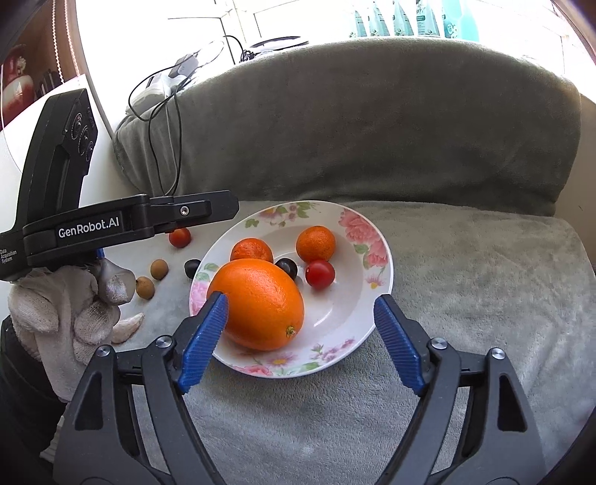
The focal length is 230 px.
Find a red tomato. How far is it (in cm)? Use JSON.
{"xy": [319, 273], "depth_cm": 18.0}
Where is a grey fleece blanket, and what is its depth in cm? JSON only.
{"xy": [483, 280], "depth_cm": 15.5}
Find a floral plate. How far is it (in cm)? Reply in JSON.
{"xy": [338, 313], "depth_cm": 16.9}
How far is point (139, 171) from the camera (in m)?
0.397
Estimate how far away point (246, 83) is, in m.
0.229
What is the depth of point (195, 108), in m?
0.269
